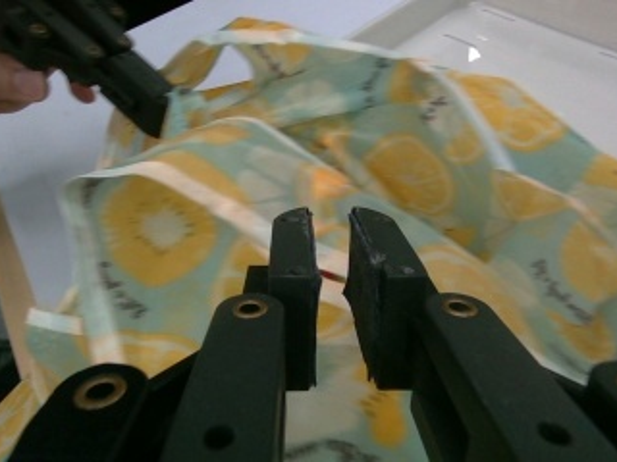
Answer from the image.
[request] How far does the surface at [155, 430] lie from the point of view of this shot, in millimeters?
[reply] 57
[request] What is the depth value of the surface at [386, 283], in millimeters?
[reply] 75
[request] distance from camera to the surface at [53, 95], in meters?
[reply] 0.449
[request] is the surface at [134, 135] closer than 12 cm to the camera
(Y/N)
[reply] N
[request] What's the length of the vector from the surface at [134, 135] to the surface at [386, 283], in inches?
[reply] 7.5
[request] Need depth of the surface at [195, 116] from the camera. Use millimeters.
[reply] 207
